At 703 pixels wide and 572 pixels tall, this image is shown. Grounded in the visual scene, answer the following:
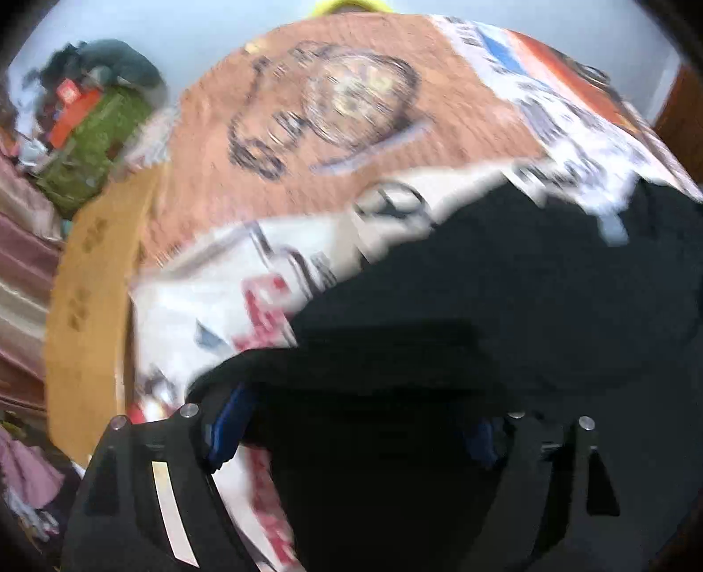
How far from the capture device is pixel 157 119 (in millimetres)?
466

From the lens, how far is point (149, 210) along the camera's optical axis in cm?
30.4

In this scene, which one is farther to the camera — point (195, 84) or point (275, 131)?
point (195, 84)

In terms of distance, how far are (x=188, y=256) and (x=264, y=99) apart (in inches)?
8.19

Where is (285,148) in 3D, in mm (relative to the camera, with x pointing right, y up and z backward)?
(-67, 141, -249)

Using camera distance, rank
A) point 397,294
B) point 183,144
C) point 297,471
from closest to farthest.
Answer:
point 297,471 < point 397,294 < point 183,144

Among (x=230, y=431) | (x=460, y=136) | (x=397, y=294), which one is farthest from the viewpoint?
(x=460, y=136)

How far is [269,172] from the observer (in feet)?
0.777

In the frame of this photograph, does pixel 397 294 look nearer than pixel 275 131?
Yes

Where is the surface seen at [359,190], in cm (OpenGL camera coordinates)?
(0.7, 8.4, -22.9)

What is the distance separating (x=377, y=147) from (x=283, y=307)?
0.554ft

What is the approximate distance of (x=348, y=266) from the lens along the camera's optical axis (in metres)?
0.204

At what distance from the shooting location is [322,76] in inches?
9.59

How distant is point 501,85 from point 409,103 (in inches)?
4.86

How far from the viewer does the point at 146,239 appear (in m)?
0.219

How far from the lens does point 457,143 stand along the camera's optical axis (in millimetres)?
195

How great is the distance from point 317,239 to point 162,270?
14.7 cm

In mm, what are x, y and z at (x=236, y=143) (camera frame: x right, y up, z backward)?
(-125, 153, -247)

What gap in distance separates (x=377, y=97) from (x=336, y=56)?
0.092 meters

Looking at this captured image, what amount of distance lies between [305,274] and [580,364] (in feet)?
0.664

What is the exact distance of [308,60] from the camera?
24.2cm

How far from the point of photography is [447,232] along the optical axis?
153mm

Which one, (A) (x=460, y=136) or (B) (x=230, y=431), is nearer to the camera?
(B) (x=230, y=431)
